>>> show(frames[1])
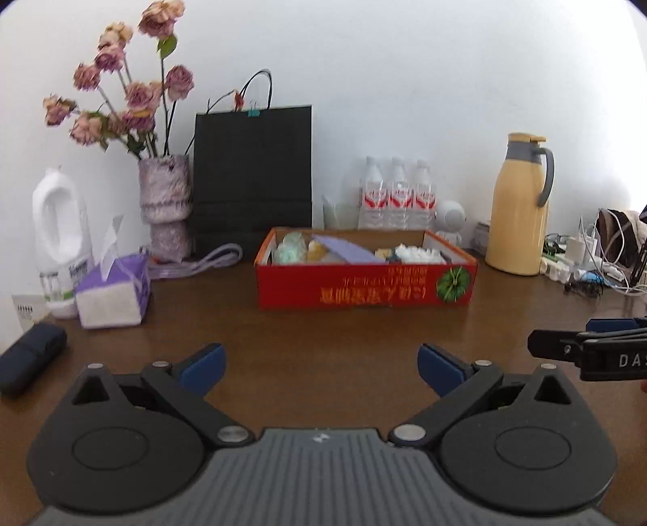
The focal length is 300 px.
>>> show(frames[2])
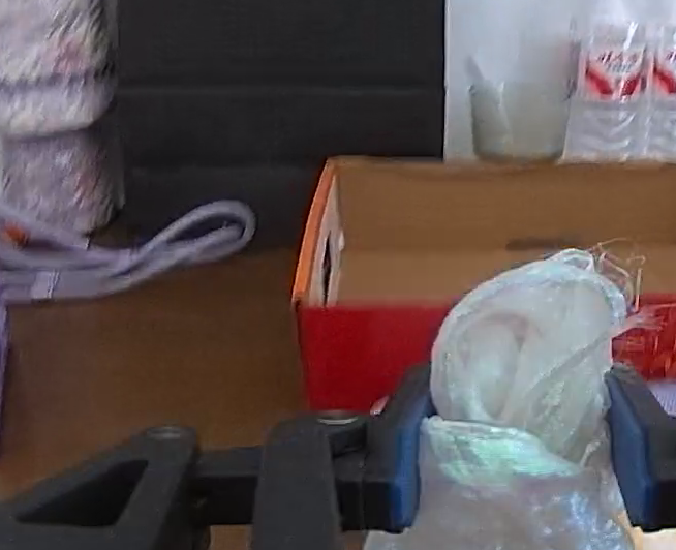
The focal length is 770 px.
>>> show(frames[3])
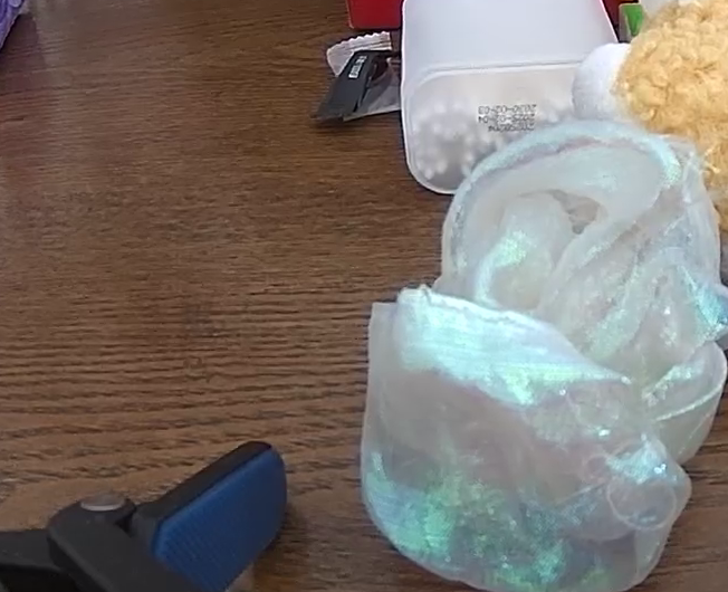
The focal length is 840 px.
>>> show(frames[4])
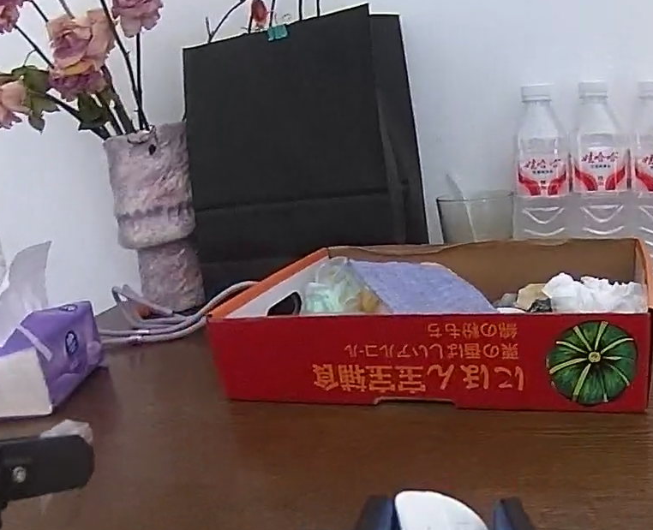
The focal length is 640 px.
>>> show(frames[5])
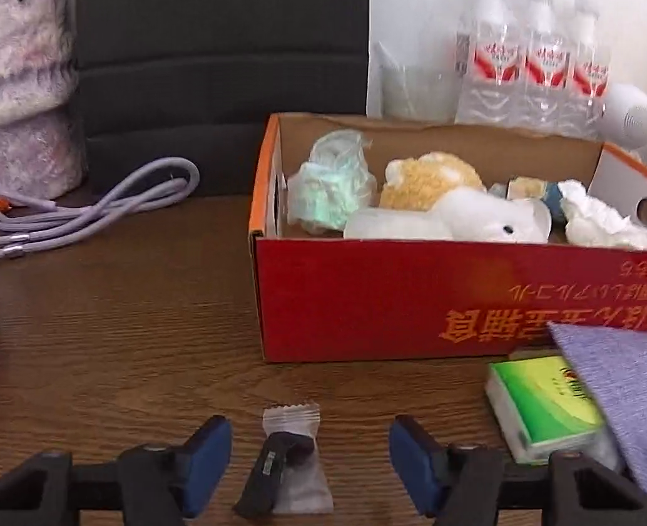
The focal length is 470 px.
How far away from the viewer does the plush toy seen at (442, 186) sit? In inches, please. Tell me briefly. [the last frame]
Roughly 11.5 inches.
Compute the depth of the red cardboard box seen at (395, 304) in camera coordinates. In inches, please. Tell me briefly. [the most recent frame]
About 8.1 inches.
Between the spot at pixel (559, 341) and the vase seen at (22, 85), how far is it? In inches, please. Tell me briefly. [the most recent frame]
That's roughly 17.9 inches.
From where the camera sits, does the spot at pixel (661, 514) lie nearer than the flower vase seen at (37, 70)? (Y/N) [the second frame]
Y.
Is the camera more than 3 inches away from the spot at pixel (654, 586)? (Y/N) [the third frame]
Y.
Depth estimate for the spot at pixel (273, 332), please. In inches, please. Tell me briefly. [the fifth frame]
It's roughly 8.3 inches from the lens.
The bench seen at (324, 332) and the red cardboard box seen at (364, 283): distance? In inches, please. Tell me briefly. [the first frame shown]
Roughly 3.5 inches.
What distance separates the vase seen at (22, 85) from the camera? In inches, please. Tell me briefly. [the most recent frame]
Depth: 13.3 inches.
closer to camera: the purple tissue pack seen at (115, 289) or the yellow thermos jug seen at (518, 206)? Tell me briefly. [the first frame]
The purple tissue pack is closer.
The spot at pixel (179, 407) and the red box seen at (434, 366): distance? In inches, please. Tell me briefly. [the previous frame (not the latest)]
Estimated: 8.7 inches.
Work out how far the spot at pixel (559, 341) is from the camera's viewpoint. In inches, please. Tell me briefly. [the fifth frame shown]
Estimated at 8.0 inches.
